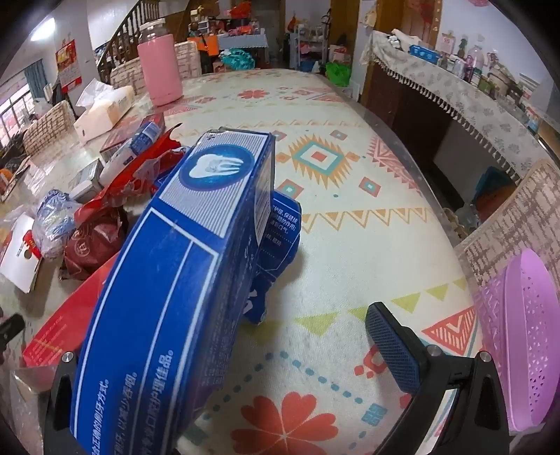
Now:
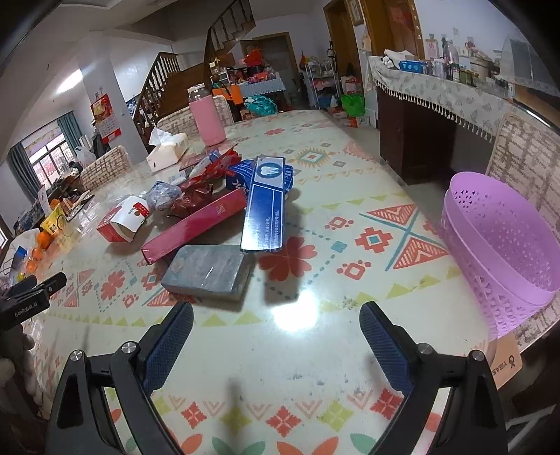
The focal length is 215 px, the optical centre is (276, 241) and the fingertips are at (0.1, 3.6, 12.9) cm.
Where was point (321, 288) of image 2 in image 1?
out of view
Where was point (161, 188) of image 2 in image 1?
[49, 213]
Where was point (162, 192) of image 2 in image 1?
[48, 225]
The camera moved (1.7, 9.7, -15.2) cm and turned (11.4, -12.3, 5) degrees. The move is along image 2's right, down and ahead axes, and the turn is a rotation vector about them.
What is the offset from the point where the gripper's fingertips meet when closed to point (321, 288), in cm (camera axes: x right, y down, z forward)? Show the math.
Same point in image 1: out of view, so can't triangulate
Depth ≈ 17.1 cm
Right of the camera = (x - centre x) · depth / focal length = (321 - 276) · 17.1 / 215 = 3.6 cm
Down from the camera = (y - centre y) · depth / focal length = (288 - 241) · 17.1 / 215 = 3.7 cm
Offset = (right, down, depth) - fingertips = (3.6, 3.7, 17.1) - (0.1, 3.6, 12.9) = (3.5, 0.1, 4.2) cm
Between the fingers? no
